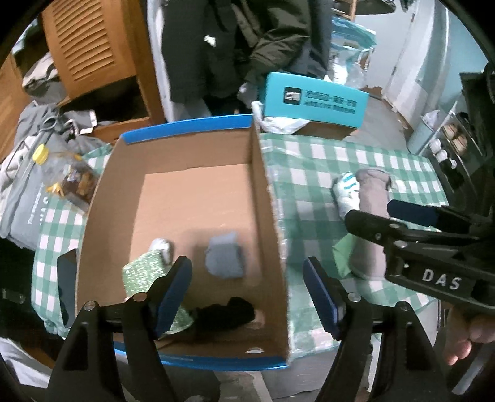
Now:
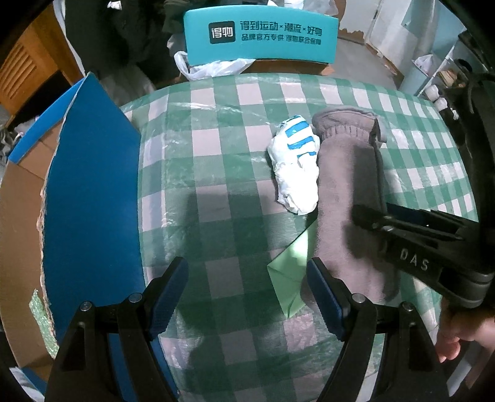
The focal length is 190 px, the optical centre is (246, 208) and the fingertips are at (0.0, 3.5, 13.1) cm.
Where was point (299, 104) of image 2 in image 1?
[344, 162]
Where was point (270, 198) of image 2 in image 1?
[332, 213]
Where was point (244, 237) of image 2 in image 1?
[320, 231]
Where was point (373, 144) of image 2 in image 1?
[387, 189]
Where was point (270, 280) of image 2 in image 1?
[333, 255]
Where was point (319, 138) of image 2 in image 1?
[359, 183]
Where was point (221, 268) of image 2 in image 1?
[310, 245]
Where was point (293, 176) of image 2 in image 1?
[347, 203]
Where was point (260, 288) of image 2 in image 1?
[328, 259]
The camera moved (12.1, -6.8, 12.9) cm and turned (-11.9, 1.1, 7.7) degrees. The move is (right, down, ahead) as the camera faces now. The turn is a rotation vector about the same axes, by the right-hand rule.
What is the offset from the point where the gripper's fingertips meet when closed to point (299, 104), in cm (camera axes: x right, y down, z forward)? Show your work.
In image 1: (344, 162)
Lens distortion: too large to triangulate
Depth by eye ≈ 21.5 cm
Right of the camera ≈ 6.9 cm
Down from the camera ≈ -13.6 cm
Offset = (right, down, depth) - fingertips = (6.9, -13.6, 21.5) - (0.0, 3.5, 13.1) = (6.9, -17.1, 8.4) cm
Would closing now pinch that exact spot? no
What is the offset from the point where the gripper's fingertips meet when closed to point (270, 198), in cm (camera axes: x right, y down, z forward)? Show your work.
In image 1: (332, 213)
Lens distortion: too large to triangulate
Depth by eye ≈ 18.6 cm
Right of the camera = (x - centre x) * depth / focal length = (270 - 246) * 18.6 / 190 = 2.3 cm
Down from the camera = (y - centre y) * depth / focal length = (198 - 208) * 18.6 / 190 = -1.0 cm
Offset = (right, down, depth) - fingertips = (2.3, -1.0, 18.6) - (0.0, 3.5, 13.1) = (2.3, -4.5, 5.5) cm
Would closing now pinch that exact spot? no
